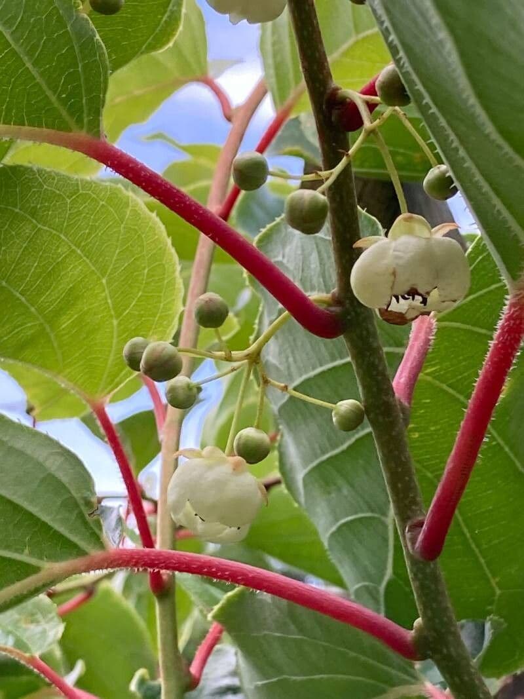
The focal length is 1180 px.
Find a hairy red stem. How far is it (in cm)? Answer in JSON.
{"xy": [253, 582], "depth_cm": 15.1}
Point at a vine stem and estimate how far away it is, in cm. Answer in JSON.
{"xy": [130, 487], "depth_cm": 18.3}
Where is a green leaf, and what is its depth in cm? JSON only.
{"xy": [313, 428], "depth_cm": 19.6}
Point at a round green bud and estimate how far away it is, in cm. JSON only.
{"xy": [306, 211], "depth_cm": 13.3}
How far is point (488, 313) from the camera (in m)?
0.170
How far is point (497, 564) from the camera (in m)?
0.183
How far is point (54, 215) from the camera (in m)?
0.173
